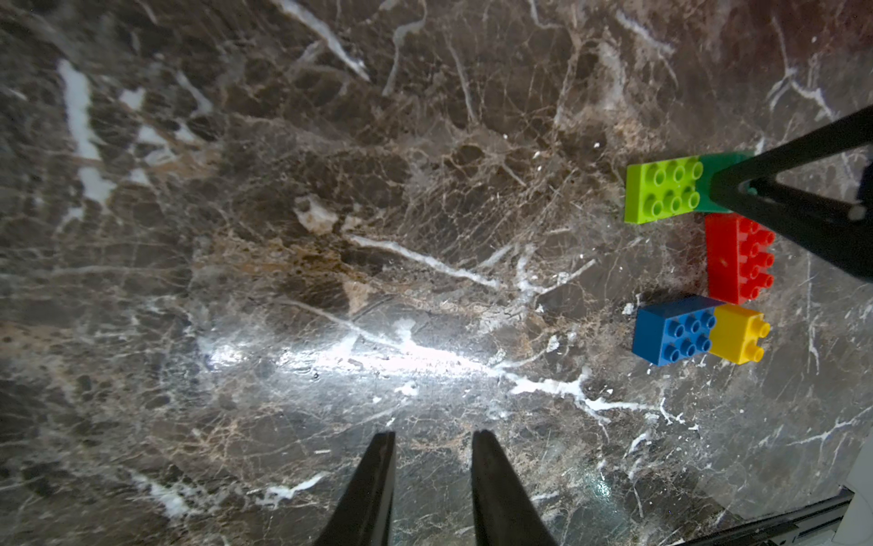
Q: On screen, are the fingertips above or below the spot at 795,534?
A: above
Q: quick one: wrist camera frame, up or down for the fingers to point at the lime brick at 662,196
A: up
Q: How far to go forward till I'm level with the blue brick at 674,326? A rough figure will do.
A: 4 inches
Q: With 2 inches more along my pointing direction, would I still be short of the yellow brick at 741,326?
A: yes
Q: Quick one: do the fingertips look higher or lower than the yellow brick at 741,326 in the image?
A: lower
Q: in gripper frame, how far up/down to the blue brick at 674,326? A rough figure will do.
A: down: 1 inch
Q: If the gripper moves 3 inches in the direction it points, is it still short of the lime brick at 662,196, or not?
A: yes
